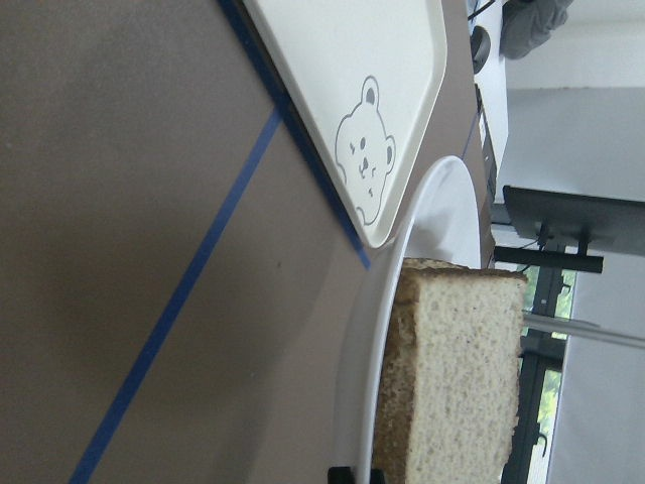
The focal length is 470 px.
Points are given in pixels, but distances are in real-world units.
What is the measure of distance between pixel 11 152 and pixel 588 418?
1.241 m

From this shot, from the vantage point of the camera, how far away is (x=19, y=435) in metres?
0.167

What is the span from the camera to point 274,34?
0.855 ft

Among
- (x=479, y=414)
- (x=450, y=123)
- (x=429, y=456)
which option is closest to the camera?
(x=429, y=456)

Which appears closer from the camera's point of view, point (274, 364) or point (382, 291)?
point (382, 291)

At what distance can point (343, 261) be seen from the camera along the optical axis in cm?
38.6

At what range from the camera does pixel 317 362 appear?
1.216ft

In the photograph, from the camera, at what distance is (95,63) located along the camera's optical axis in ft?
0.580

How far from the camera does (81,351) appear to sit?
18.5cm

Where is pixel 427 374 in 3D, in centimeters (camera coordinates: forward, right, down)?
(17.7, 4.0, 4.9)

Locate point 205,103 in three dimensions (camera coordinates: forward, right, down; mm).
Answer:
(229, -58, -69)

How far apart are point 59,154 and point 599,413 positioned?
1233mm

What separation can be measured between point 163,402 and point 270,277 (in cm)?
10.0

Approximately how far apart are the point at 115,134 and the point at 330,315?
23.4 centimetres

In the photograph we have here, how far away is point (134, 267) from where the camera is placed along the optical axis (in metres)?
0.204

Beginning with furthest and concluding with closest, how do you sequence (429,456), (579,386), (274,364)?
(579,386)
(274,364)
(429,456)

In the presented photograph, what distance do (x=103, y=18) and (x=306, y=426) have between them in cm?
30.6

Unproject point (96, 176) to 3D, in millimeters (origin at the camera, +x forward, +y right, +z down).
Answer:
(183, -89, -27)

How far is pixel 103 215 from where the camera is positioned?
188 mm

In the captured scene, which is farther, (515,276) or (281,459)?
(281,459)

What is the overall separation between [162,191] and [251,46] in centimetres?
9.7

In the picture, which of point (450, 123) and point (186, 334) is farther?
point (450, 123)

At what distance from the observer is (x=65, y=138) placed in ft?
0.560
